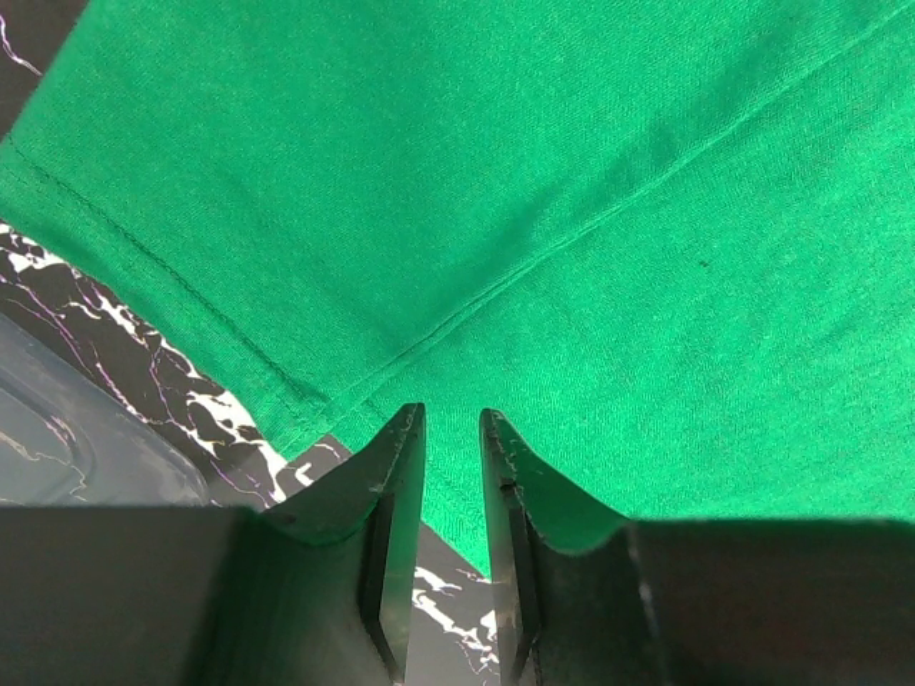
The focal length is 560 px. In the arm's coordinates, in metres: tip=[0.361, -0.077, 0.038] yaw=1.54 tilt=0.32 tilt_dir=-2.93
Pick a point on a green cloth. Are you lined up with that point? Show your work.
Green cloth: at (618, 222)
Where the gripper would land: (460, 365)
Error right in the image ≈ 0.041 m
Error up in the image ≈ 0.048 m
Image right, in the arm's axes = (cos(yaw), sin(yaw)) = (cos(1.54), sin(1.54)) = (0.031, 1.000)
Image up, in the arm's axes = (-sin(yaw), cos(yaw)) = (-1.000, 0.031)
Move = error right × image right + error up × image up = 0.041 × (0.031, 1.000) + 0.048 × (-1.000, 0.031) = (-0.047, 0.042) m
Goal = tip + move = (0.361, -0.077) + (-0.047, 0.042) = (0.314, -0.035) m
Length of the move = √((-0.047)² + 0.042²) = 0.063 m
Lined up (within 0.02 m)? 0.063 ≥ 0.02, so no
